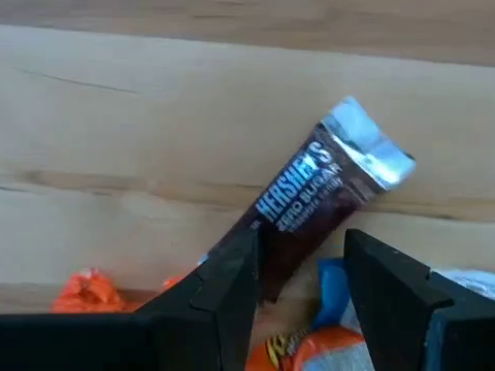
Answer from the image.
How far are the tips of the gripper jaws from the dark brown bar at pixel x=315, y=210? The gap from the gripper tips to the dark brown bar at pixel x=315, y=210 is around 1.3 cm.
